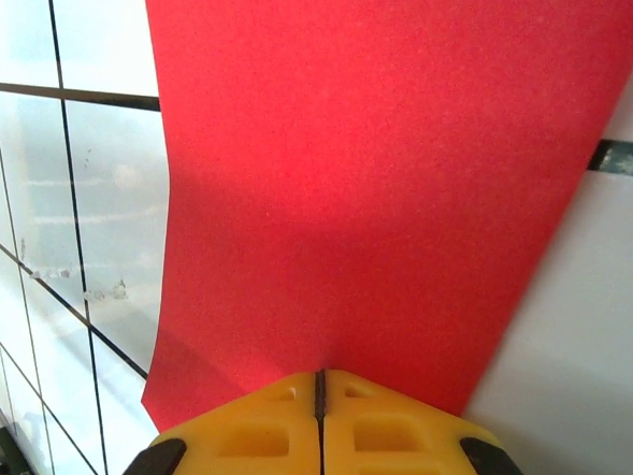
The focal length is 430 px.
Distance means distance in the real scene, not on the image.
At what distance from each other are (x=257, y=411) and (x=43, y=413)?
29.4cm

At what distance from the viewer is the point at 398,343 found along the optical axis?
0.078 meters

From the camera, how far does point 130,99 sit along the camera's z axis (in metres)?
0.127

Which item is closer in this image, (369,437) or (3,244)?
(369,437)

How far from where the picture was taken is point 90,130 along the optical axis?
149 millimetres

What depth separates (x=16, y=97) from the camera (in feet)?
0.637

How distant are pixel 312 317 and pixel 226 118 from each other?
0.160ft

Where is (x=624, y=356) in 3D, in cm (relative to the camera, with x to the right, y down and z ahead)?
(4.1, 1.6, 5.6)

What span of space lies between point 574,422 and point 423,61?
58 millimetres

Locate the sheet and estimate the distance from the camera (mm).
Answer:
(377,169), 73 mm

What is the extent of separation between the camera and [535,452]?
0.220ft

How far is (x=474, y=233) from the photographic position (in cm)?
6.5

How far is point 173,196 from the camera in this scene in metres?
0.120

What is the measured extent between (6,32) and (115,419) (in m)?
0.181

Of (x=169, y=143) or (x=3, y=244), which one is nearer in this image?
(x=169, y=143)

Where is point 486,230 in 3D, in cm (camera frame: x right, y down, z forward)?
(2.5, -0.1, 6.4)

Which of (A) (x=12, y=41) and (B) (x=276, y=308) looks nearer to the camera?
(B) (x=276, y=308)

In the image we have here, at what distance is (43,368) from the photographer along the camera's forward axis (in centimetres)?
26.2
